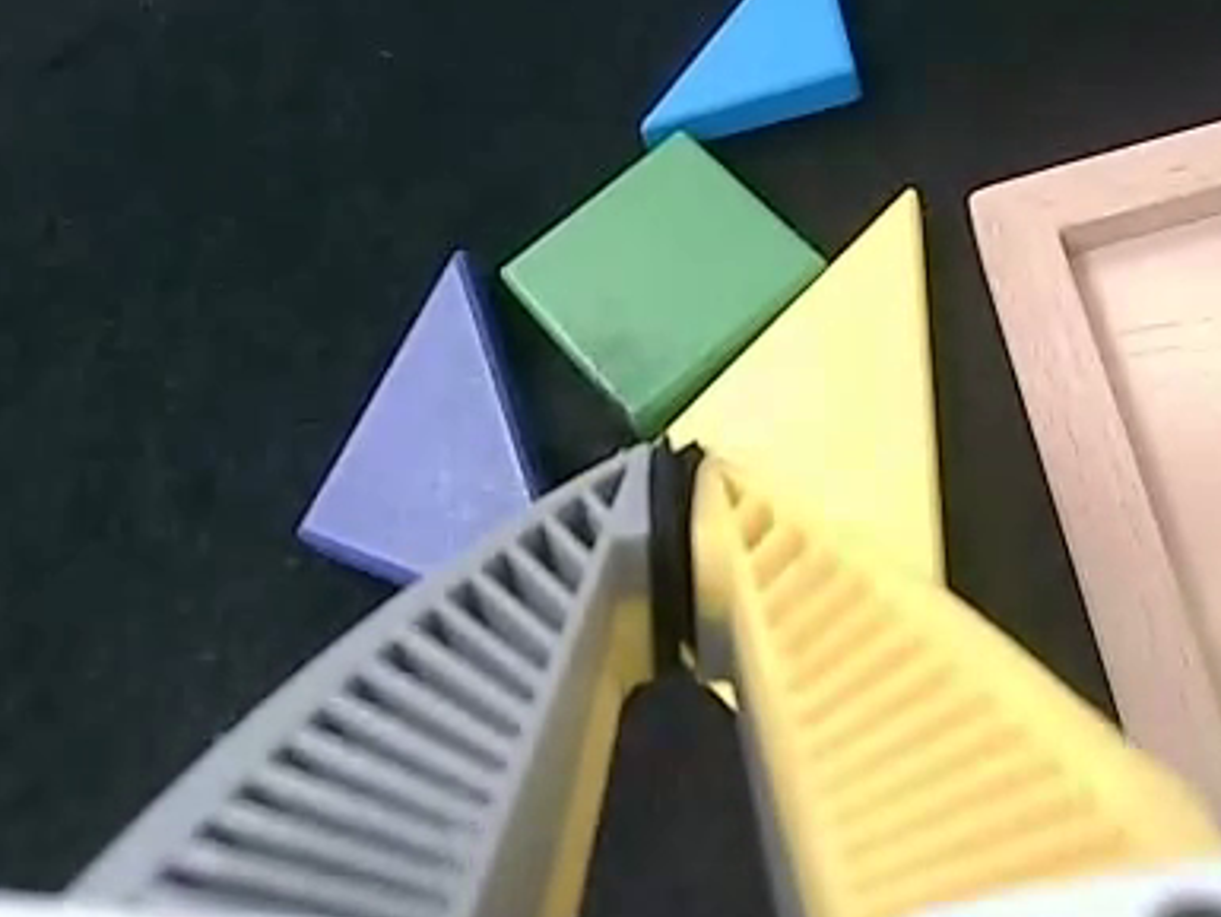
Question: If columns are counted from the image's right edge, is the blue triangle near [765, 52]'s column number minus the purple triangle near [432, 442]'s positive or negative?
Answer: Negative

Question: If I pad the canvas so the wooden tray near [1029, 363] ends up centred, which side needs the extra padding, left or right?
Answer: Right

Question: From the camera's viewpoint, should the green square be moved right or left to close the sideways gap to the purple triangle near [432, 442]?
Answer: Left

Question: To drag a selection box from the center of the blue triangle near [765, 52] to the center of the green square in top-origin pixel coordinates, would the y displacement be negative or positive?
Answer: Positive

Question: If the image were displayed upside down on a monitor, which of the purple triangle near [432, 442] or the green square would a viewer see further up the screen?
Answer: The purple triangle

